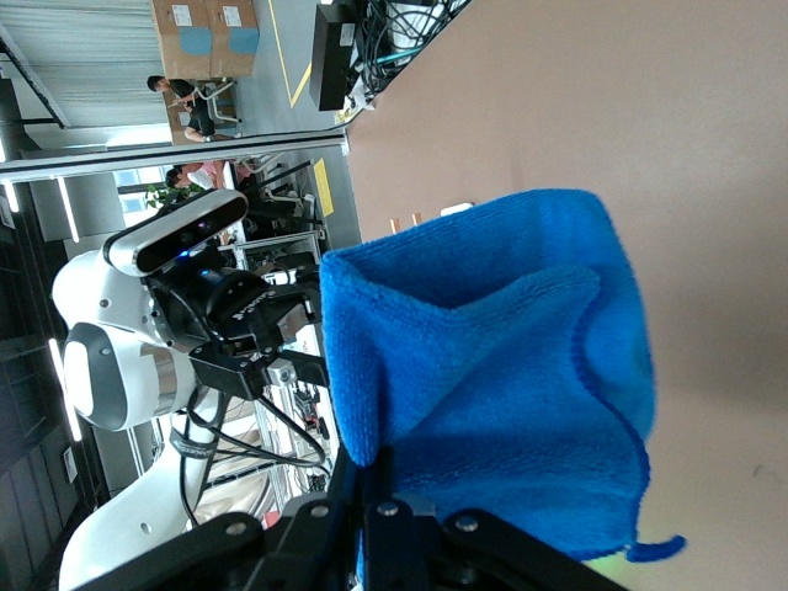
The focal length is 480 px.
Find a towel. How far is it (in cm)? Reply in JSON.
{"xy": [488, 356], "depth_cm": 14.8}
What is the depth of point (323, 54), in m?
1.135
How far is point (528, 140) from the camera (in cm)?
72.9
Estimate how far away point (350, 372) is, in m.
0.144
